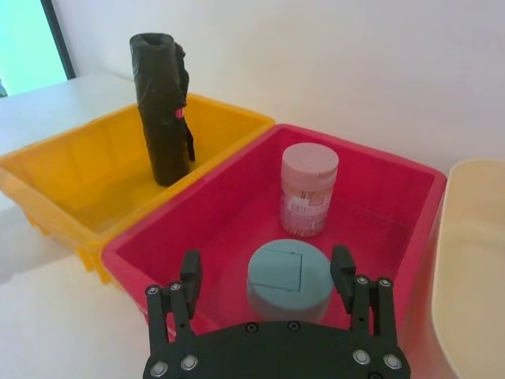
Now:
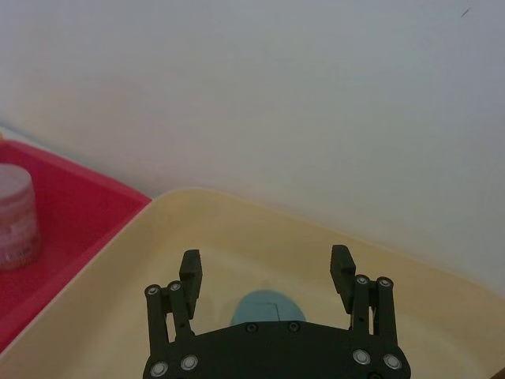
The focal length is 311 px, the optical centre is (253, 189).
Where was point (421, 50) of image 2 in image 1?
out of view
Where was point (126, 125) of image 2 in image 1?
[370, 111]
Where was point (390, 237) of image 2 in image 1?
out of view
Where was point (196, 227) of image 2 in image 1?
[472, 209]
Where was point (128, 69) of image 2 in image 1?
[385, 54]
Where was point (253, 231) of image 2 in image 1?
out of view
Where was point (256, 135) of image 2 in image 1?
out of view
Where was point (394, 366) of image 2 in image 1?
on the gripper
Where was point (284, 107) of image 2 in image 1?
out of view
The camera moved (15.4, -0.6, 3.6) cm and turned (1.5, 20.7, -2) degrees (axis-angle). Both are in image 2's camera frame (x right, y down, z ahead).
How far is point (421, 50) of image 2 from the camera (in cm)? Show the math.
Match in image 1: out of view, so can't triangulate
Estimated depth ~ 23.7 cm
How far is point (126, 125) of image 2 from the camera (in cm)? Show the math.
Match in image 1: (370, 111)
Lens distortion: small
With the camera's turn undone = (370, 111) rotated by (-1.5, -20.7, 2) degrees = (255, 126)
Parallax in x = 255 - 126 = 129 px
Pixels from centre = 255 - 253 = 2 px
Depth = (focal length * move right - pixels from centre * move ahead) / parallax = (311 * 15.4 - 2 * 3.6) / 129 = (4789.4 - 7.2) / 129 = 4782.2 / 129 = 37.1 cm
